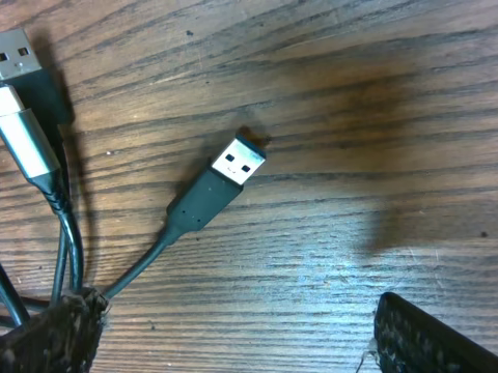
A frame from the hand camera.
Move the jaws to point at the silver-cased plug located at (19,131): how far each way (cm)? No need to be exact. Spell it out.

seven centimetres to the left, four centimetres up

the black USB plug located at (238,164) less than 9.3 centimetres from the end effector fingertips

yes

How far ahead of the fingertips is the silver-cased plug located at (19,131), measured along the gripper's pointing direction (cm)? No need to be exact. Spell it out.

three centimetres

